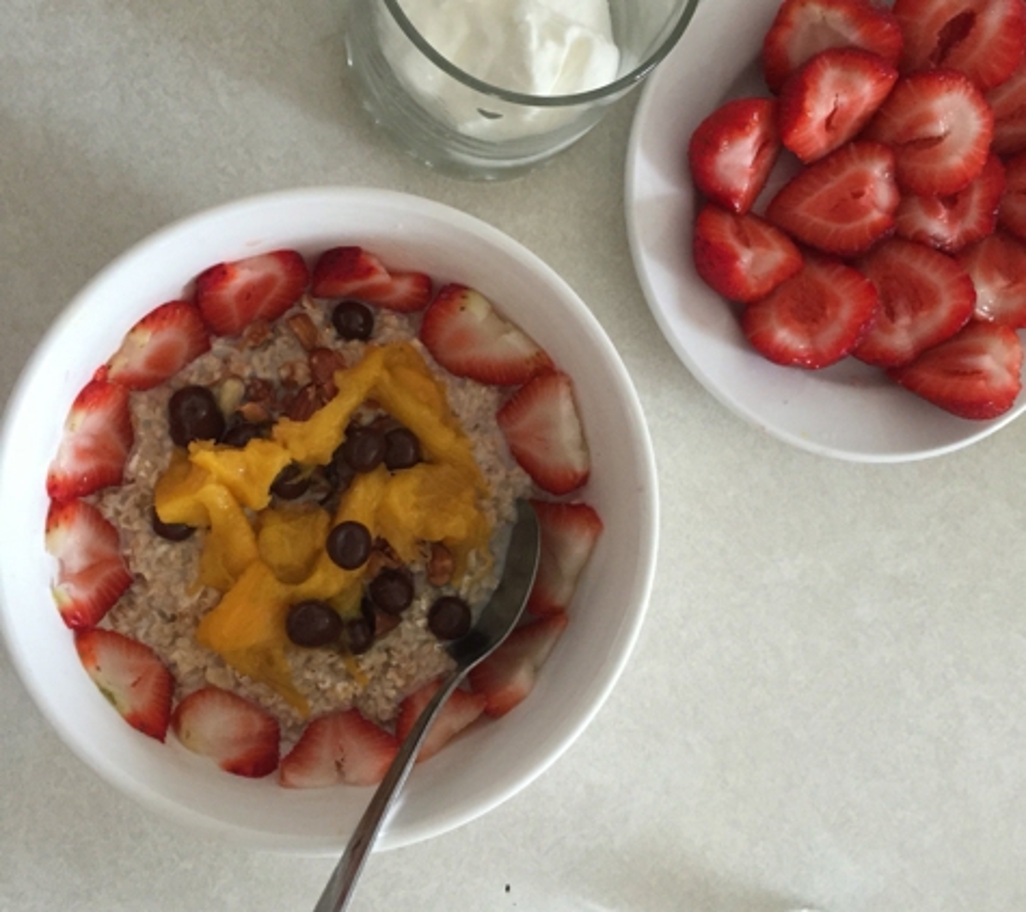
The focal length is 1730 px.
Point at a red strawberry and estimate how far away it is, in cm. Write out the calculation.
Position in the image: (813, 316)
Opposite edges: (752, 344), (871, 286)
Apparent size = sqrt((871 - 752)**2 + (344 - 286)**2) = 132 px
True size ~ 3.4 cm
Distance from the camera = focal length * true size / apparent size = 1730 * 3.4 / 132 = 44.6 cm
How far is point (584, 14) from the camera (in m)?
0.41
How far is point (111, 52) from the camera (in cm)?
42.8
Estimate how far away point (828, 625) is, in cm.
46.2
